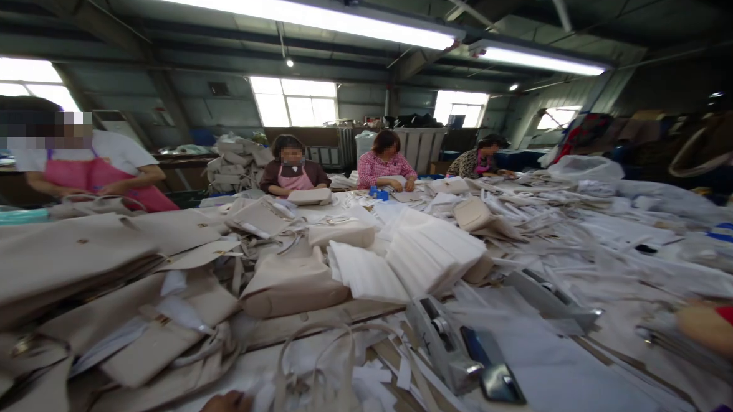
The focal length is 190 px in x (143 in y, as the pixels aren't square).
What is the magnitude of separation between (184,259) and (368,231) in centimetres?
58.1

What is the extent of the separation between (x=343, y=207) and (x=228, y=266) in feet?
2.528

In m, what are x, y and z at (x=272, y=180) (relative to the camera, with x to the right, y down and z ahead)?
(-0.717, -0.254, 1.479)

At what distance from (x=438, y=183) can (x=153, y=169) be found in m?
1.878

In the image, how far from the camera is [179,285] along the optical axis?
46.9 centimetres

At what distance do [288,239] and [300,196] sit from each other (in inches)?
17.42

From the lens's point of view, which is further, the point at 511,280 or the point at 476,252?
the point at 511,280

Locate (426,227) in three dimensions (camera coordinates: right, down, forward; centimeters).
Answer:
(21.7, 10.1, 69.7)

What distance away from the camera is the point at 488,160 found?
2091mm

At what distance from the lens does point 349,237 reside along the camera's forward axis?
781mm

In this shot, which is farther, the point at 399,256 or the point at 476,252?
the point at 399,256

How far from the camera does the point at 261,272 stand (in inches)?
20.54

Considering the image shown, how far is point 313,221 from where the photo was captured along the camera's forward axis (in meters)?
1.081

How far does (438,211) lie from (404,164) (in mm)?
867

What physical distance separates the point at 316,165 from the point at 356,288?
1.350 metres

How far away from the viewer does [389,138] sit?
4.725 feet

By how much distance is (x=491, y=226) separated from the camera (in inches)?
31.07

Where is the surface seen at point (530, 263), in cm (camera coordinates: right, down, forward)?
(63.8, 29.4, 74.2)

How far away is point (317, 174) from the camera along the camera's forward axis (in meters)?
1.614

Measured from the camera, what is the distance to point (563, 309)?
537 mm
